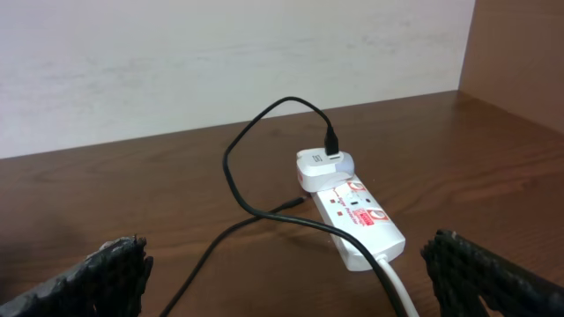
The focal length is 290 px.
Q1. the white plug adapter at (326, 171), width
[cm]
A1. 6.6

